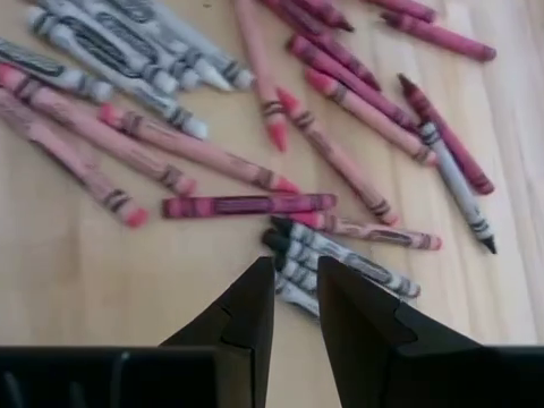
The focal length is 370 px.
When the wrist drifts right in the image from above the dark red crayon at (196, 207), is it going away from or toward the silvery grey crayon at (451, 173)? toward
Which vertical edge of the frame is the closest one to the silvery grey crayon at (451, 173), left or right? right
